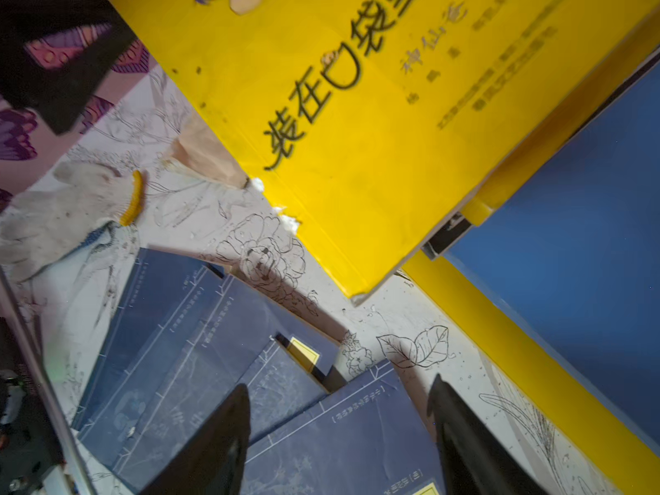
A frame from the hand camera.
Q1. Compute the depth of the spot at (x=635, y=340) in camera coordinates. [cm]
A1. Approximately 11.2 cm

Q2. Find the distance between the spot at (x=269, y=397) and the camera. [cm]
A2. Approximately 24.7 cm

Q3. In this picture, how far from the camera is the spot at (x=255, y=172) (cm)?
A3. Approximately 9.7 cm

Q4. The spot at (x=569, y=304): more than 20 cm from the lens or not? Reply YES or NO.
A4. NO

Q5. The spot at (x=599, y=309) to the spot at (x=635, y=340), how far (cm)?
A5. Approximately 1.6 cm

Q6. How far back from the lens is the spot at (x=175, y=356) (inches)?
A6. Approximately 10.7 in

